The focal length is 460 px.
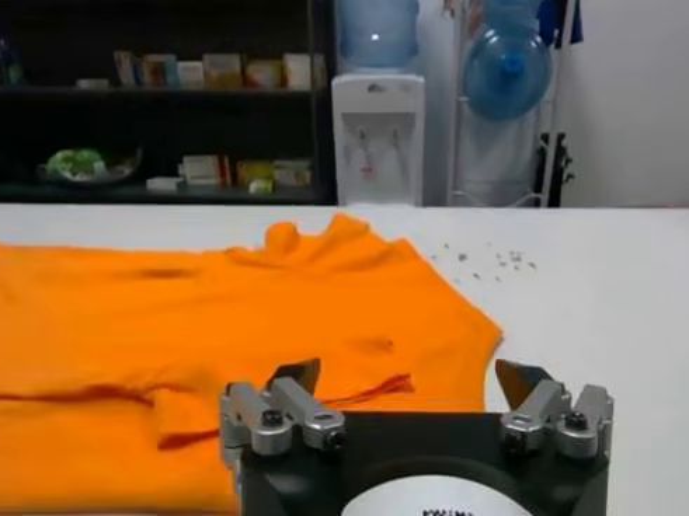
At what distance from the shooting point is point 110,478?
0.244 meters

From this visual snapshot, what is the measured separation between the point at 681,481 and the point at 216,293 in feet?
1.186

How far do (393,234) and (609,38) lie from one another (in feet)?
5.321

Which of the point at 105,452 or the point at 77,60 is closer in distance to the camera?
the point at 105,452

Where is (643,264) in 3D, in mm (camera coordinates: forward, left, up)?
(432, -299, -6)

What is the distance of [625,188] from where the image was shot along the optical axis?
180.8 centimetres

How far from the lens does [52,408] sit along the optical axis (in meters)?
0.300

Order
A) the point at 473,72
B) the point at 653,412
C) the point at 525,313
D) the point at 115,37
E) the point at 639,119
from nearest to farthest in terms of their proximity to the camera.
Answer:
1. the point at 653,412
2. the point at 525,313
3. the point at 473,72
4. the point at 639,119
5. the point at 115,37

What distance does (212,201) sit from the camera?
5.891 ft

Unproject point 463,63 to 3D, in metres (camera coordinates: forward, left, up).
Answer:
(1.470, -0.391, 0.635)

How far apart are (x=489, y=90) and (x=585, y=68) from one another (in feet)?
1.933

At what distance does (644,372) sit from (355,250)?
281 millimetres

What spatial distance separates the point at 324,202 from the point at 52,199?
106.6cm

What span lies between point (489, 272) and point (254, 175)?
5.242ft

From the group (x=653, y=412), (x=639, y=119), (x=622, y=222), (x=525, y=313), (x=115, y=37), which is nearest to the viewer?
(x=653, y=412)

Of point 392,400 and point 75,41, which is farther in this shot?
point 75,41

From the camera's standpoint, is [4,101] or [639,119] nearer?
[639,119]

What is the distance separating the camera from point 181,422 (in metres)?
0.279

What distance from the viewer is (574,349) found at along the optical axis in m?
0.321

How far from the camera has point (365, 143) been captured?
154.9cm

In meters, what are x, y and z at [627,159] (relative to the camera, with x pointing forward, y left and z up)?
(1.759, -1.150, 0.402)

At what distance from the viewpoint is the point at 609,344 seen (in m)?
0.325

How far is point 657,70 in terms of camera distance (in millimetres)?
1616
